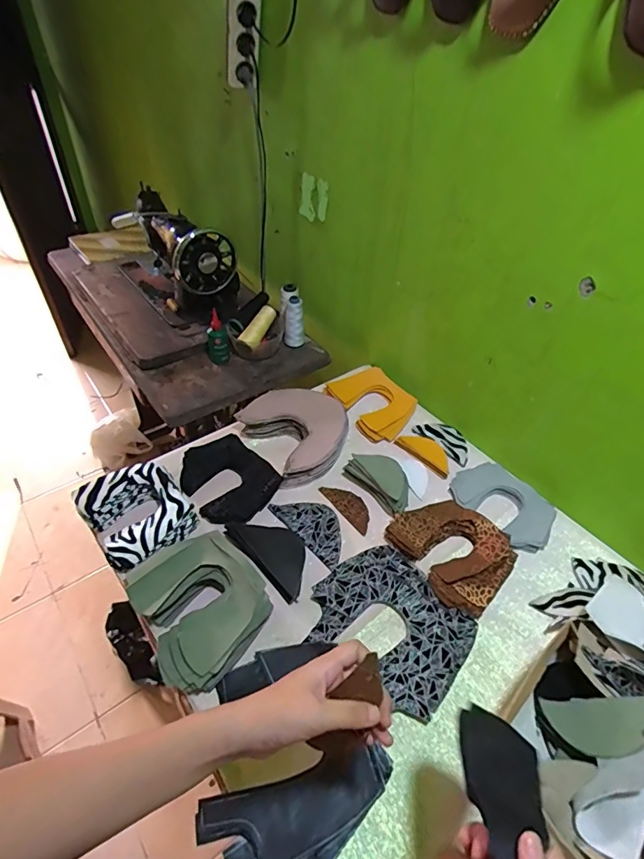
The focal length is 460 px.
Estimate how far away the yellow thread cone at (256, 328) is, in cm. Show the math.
Endpoints: (274, 309), (244, 345)
Real size ≈ 10.3 cm
Apparent size = √((274 − 244)² + (345 − 309)²) = 47 px
Distance from the camera = focal length × real size / apparent size = 460 × 10.3 / 47 = 100.8 cm
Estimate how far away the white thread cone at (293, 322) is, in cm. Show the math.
Endpoints: (294, 295), (294, 348)
Real size ≈ 12.0 cm
Apparent size = 348 − 295 = 53 px
Distance from the camera = focal length × real size / apparent size = 460 × 12.0 / 53 = 104.2 cm
